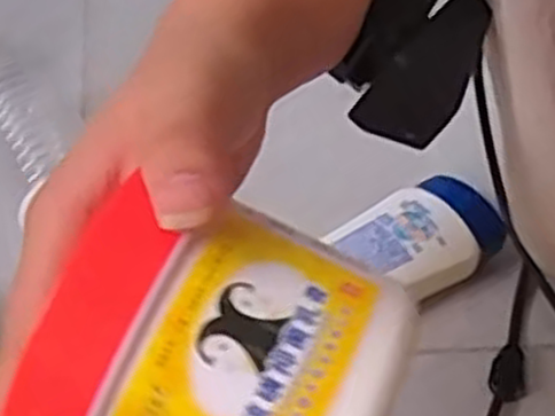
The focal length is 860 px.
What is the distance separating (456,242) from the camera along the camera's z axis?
1.541 ft

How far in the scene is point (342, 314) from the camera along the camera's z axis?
17.6 centimetres

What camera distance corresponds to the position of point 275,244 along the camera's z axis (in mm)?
186

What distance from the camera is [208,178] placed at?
170mm

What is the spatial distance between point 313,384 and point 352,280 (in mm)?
28

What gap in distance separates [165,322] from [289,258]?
31 millimetres

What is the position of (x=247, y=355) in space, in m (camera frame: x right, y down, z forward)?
(-0.006, 0.029, 0.167)

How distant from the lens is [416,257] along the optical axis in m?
0.456

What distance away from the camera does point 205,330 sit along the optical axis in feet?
0.551

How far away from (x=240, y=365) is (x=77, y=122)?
0.421 meters

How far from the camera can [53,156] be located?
53.9 cm

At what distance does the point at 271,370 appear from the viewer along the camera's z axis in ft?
0.549

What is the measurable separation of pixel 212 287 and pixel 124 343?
21 millimetres

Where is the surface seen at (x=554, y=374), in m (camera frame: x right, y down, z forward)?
(0.136, 0.083, 0.451)

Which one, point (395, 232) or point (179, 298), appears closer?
point (179, 298)

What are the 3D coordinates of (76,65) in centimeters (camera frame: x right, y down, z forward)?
(-14.4, -10.2, 60.7)

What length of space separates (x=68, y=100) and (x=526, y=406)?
1.103ft

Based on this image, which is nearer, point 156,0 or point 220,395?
point 220,395

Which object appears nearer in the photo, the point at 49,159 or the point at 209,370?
the point at 209,370

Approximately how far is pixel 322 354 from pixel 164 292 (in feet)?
0.109

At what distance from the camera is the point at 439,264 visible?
0.459 m

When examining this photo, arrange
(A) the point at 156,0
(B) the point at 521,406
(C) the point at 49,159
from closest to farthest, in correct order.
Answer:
(B) the point at 521,406
(C) the point at 49,159
(A) the point at 156,0

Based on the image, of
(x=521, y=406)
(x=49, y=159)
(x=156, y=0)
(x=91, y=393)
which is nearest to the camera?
(x=91, y=393)
